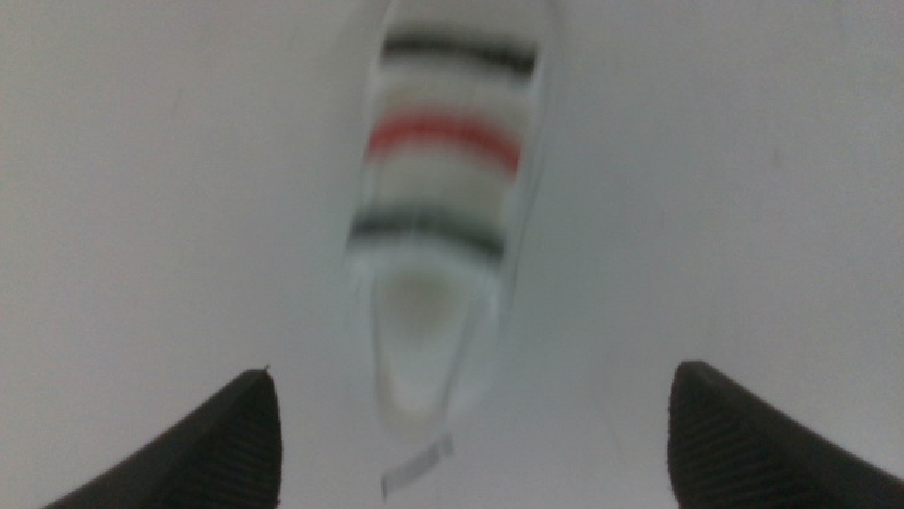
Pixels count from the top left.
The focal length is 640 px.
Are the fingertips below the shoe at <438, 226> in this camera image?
Yes.
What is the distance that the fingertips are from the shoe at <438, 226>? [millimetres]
70 millimetres.
